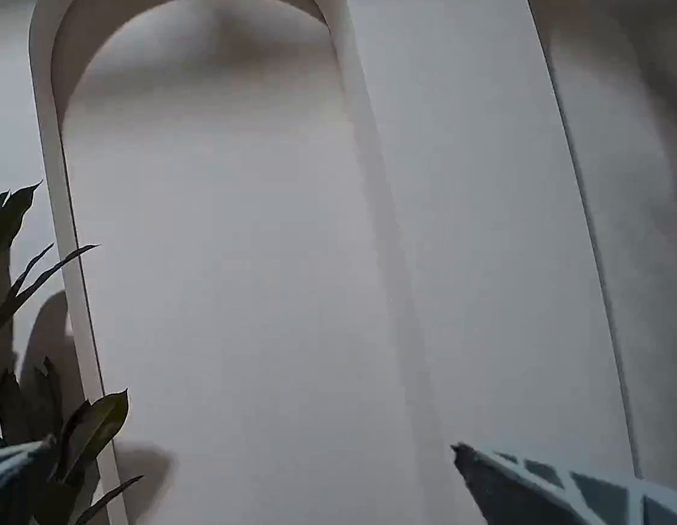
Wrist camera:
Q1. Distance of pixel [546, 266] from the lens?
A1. 1.50 metres

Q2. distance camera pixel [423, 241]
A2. 1.45 metres

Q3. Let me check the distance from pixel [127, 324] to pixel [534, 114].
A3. 1.19 metres

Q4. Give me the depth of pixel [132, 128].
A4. 1.53 metres

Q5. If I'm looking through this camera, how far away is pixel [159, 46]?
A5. 1.56 metres

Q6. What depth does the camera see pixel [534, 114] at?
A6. 1.55 metres

